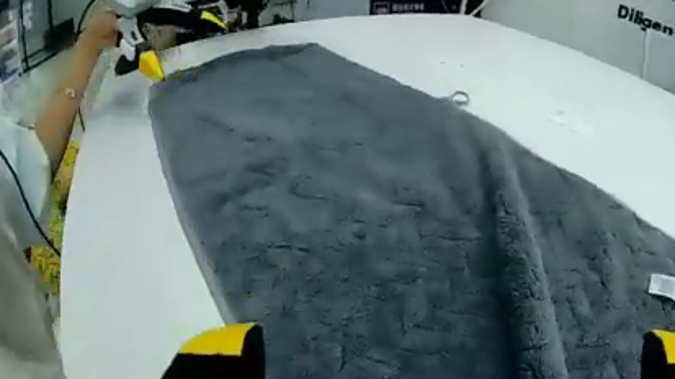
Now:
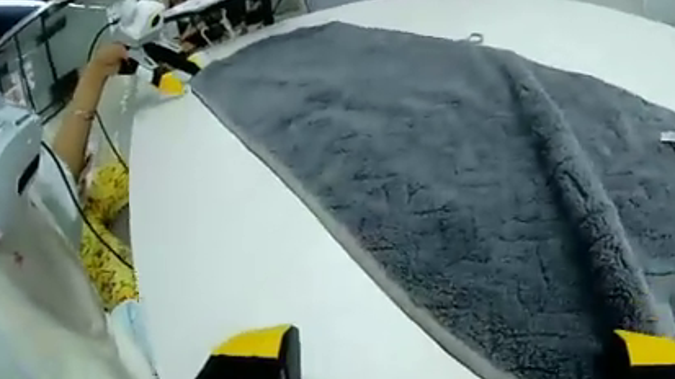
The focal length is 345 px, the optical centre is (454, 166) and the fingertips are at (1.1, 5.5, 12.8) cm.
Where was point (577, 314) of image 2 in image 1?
out of view
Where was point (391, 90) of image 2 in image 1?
[347, 169]
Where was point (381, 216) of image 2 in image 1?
[298, 365]
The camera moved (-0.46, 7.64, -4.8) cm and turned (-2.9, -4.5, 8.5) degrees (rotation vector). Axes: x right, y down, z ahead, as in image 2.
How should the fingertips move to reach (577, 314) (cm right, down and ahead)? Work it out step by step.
Same point in image 1: out of view, so can't triangulate
Depth by eye ≈ 13.8 cm
Right of the camera ≈ 5.5 cm
Down from the camera ≈ 6.7 cm
From the fingertips = (right, down, depth) - fingertips = (5.5, 6.7, 13.8) - (1.1, 5.5, 12.8) = (4.4, 1.2, 1.0) cm
Between the fingers? maybe
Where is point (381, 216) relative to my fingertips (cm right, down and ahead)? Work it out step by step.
Same point in image 1: (298, 365)
Lens distortion: too large to triangulate
Depth by eye ≈ 19.6 cm
Right of the camera = (x - centre x) · depth / focal length = (381 - 454) · 19.6 / 345 = -4.1 cm
Down from the camera = (y - centre y) · depth / focal length = (216 - 166) · 19.6 / 345 = 2.8 cm
From the fingertips = (right, down, depth) - fingertips = (-4.1, 2.8, 19.6) - (1.1, 5.5, 12.8) = (-5.2, -2.7, 6.8) cm
Between the fingers? no
